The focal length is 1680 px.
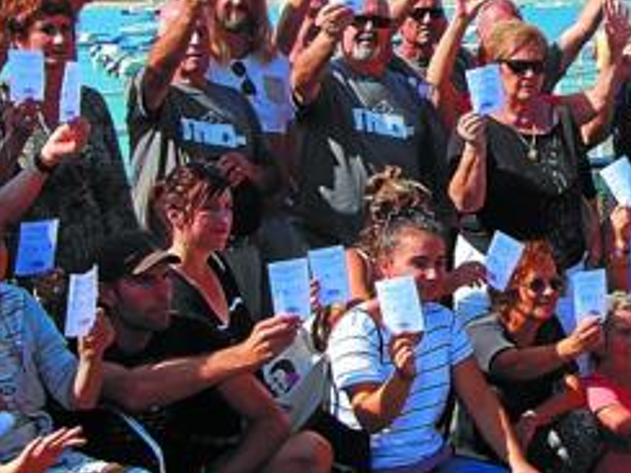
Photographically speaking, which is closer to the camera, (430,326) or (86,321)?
(86,321)

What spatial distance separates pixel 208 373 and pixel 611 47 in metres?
2.55

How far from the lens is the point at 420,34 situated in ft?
24.3

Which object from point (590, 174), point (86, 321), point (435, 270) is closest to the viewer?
point (86, 321)

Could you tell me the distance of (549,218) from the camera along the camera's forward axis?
6.23 m

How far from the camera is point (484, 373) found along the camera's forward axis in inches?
233

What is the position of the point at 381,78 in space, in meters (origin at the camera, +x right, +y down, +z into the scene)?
(0.26, -0.61, 6.51)

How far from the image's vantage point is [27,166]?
5839mm

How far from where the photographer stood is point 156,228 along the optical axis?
5.96m

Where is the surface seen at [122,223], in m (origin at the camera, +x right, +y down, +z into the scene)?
(-0.68, -0.05, 6.03)

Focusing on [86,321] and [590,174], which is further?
[590,174]

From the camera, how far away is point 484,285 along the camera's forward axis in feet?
19.6

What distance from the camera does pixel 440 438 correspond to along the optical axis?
5650mm

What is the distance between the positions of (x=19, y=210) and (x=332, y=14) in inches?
54.4

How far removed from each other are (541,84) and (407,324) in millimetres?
1594

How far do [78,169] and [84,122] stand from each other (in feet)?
1.18

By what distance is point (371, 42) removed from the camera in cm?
648

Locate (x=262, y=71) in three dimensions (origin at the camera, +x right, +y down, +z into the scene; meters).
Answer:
(-0.20, -0.63, 6.44)

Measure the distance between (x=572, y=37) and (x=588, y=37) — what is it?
0.24 feet

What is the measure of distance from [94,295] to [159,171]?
1525 mm

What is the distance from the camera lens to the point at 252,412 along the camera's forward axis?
5.21 m

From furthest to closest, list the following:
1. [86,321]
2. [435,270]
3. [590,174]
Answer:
[590,174] > [435,270] > [86,321]
